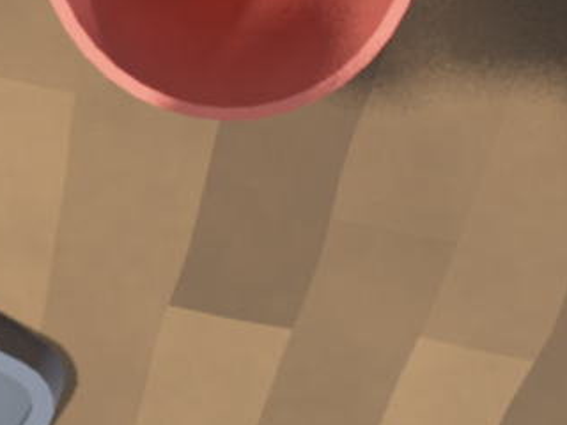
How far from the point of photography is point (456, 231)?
0.310 m

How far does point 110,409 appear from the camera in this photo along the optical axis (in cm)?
34.2

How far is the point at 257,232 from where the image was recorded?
1.016 feet

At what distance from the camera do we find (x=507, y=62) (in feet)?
0.935
